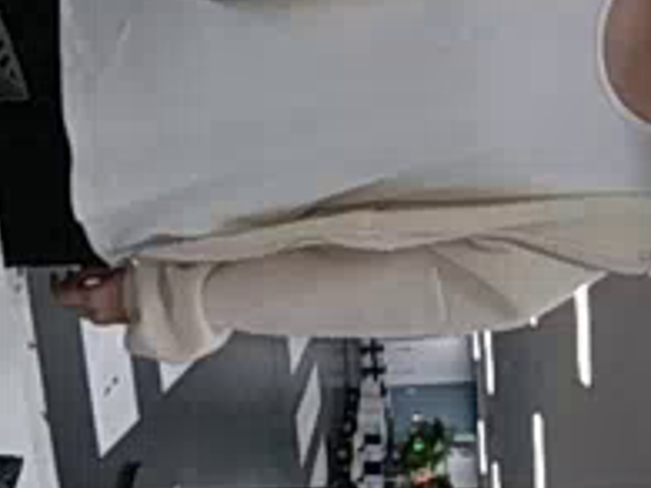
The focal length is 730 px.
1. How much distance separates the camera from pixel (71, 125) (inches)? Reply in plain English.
26.9 in, roughly.
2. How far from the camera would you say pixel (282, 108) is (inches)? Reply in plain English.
26.5 in from the camera.
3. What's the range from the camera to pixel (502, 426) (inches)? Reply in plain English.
Depth: 456.3 in.
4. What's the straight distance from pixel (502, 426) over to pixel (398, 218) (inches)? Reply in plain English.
They're about 456.3 in apart.
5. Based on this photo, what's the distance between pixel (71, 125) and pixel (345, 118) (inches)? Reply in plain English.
Straight line: 10.2 in.
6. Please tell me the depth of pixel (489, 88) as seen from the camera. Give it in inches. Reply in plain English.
About 26.8 in from the camera.
